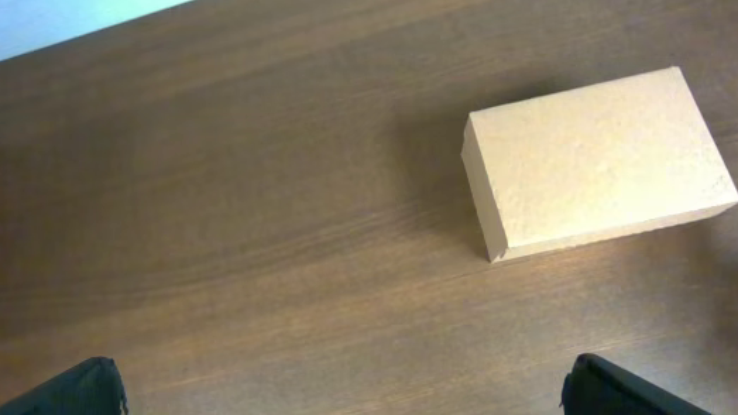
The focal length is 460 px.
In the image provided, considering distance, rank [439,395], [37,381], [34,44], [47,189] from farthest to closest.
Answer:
[34,44] → [47,189] → [37,381] → [439,395]

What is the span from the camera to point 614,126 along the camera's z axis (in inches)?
16.63

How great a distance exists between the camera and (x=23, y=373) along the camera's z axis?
513 mm

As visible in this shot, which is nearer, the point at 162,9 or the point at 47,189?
the point at 47,189

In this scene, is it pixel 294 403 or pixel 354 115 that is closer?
pixel 294 403

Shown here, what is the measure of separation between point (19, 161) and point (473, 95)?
61.2cm

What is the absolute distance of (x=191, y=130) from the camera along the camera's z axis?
59.1cm

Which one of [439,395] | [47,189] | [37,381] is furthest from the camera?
[47,189]

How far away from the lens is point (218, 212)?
1.807 ft

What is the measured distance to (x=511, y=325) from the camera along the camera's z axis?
477 millimetres

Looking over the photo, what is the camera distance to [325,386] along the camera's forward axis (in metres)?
0.476

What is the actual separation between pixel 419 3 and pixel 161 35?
36.5 cm

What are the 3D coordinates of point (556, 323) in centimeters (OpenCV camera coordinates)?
(19.2, 12.0, 47.4)

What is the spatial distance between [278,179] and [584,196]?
1.099 ft

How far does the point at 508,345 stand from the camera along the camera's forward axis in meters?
0.472

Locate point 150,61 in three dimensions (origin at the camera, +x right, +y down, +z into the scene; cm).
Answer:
(-30.8, -20.5, 63.3)

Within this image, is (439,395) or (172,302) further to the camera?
(172,302)

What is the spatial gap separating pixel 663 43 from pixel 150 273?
67.2 centimetres

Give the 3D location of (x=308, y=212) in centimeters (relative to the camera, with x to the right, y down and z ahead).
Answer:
(-7.2, 0.6, 53.9)

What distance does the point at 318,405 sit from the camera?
0.471 meters

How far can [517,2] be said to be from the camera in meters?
0.600

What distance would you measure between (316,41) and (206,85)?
0.159 metres

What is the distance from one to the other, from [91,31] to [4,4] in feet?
0.337
